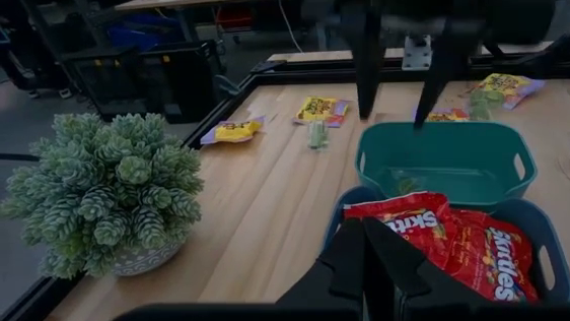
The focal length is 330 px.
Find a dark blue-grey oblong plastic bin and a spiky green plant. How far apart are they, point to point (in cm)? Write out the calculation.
Dark blue-grey oblong plastic bin: pixel (516, 211), depth ≈ 25.0 cm
Spiky green plant: pixel (103, 202), depth ≈ 23.1 cm
Gap in the image plane ≈ 30.4 cm
Depth gap = 25.0 - 23.1 = 1.9 cm
Straight-line distance = sqrt(gap in the image plane^2 + depth gap^2) = sqrt(30.4^2 + 1.9^2) = 30.5 cm
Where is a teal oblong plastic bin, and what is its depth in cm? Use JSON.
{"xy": [450, 157], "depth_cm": 36.0}
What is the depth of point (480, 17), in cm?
22.2
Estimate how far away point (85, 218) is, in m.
0.224
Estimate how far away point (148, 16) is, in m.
3.040
